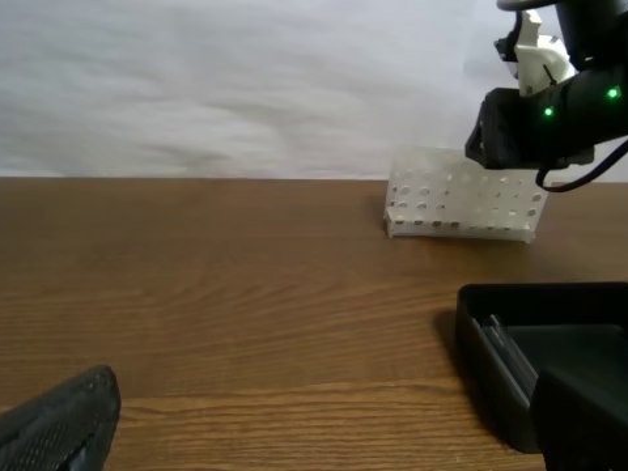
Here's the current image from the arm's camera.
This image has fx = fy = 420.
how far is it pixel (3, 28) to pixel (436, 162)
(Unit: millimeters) 535 mm
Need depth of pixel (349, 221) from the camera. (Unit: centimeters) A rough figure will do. 53 cm
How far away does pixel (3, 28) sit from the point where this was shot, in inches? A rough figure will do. 20 in
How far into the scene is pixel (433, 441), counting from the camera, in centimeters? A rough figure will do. 28 cm
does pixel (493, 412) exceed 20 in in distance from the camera No
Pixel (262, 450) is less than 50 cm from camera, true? Yes
